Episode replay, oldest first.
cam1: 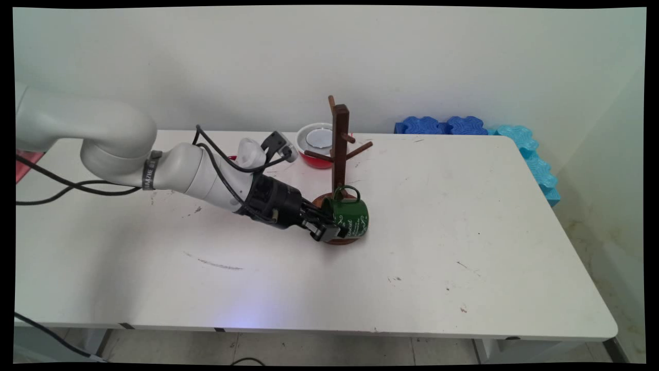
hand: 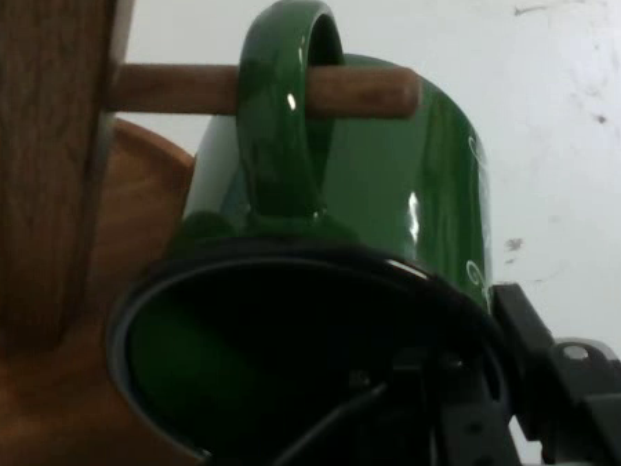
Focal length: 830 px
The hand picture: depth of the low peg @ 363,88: 6.4 inches.
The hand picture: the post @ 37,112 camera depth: 6.8 inches.
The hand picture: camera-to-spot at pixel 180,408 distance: 7.9 inches.
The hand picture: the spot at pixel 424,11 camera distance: 16.2 inches.
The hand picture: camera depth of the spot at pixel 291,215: 6.0 inches.
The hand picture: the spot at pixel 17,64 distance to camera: 6.4 inches.
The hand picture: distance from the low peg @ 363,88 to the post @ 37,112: 2.6 inches.
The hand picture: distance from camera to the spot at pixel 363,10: 15.6 inches.
